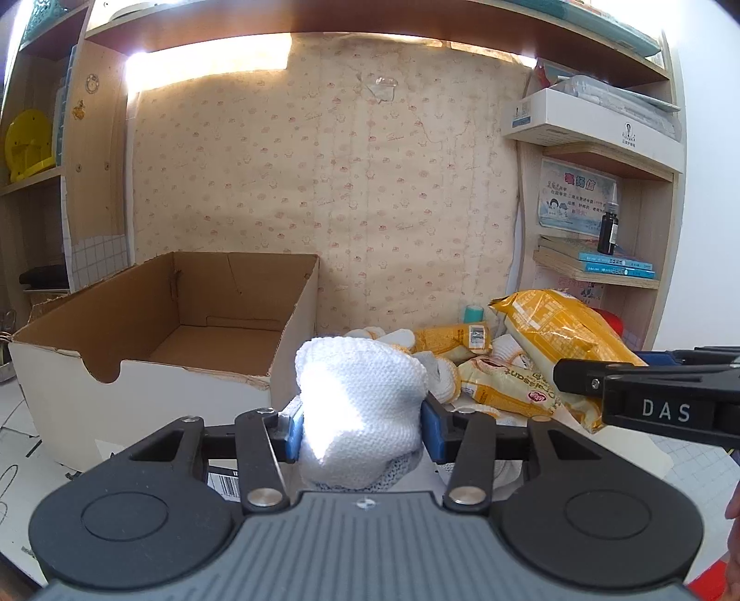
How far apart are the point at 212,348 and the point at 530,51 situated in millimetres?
588

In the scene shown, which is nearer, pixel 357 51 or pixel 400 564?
pixel 400 564

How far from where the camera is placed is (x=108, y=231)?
1.271ft

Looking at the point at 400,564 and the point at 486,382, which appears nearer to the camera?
the point at 400,564

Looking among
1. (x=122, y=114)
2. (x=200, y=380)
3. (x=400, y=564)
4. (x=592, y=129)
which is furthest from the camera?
(x=122, y=114)

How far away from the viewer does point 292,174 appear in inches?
16.17

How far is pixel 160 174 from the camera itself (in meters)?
0.403

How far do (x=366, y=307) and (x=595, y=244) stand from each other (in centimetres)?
34.8

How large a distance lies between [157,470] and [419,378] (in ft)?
0.292

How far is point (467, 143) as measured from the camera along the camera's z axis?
39.5cm

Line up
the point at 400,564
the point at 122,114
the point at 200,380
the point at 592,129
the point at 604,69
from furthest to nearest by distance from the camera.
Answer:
the point at 122,114
the point at 604,69
the point at 592,129
the point at 200,380
the point at 400,564

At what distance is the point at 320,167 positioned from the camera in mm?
408

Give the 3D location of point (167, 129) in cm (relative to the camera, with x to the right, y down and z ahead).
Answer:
(-28.2, -26.2, 38.0)

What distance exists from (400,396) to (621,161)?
0.380 m

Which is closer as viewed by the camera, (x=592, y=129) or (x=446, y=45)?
(x=592, y=129)

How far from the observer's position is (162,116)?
371 mm

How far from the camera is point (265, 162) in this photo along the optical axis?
0.405m

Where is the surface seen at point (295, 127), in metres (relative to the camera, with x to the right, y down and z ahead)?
(-0.090, -0.240, 0.394)

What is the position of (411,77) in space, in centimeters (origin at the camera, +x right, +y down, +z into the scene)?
(6.0, -30.2, 36.3)

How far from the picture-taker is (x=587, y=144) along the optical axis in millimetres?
281

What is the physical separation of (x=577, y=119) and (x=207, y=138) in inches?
17.71

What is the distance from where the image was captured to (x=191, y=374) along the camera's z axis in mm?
158

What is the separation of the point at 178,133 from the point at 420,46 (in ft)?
1.148
